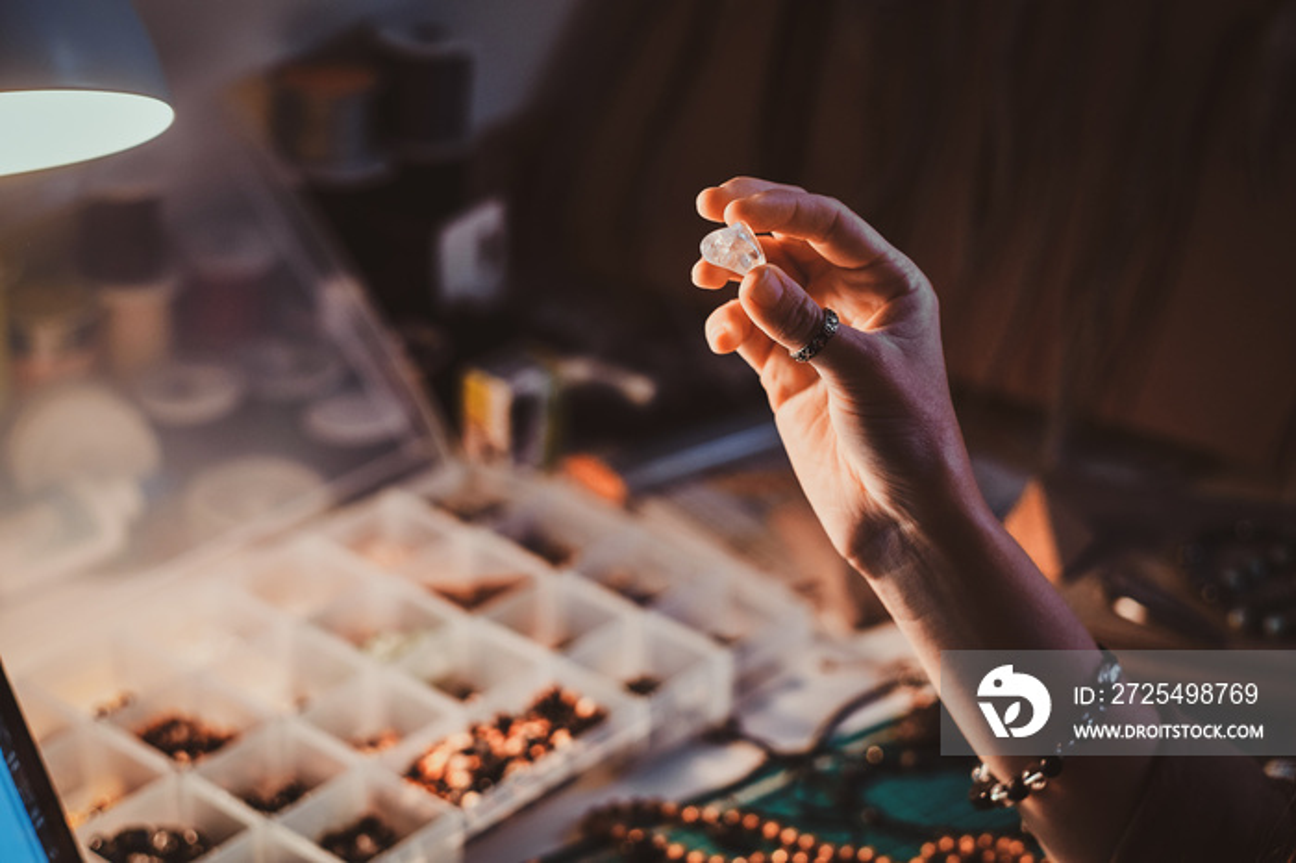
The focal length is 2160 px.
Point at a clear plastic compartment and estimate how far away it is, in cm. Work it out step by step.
Pixel: (519, 769)
Edges: (410, 780), (643, 704)
Span in pixels = √((643 − 410)² + (780 − 704)²) = 245 px
Actual span ≈ 10.0 cm
Distance = focal length × actual span / span in pixels = 2160 × 10.0 / 245 = 88.2 cm
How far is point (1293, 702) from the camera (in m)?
0.903
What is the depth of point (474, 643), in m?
0.946
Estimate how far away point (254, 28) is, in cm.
104.3
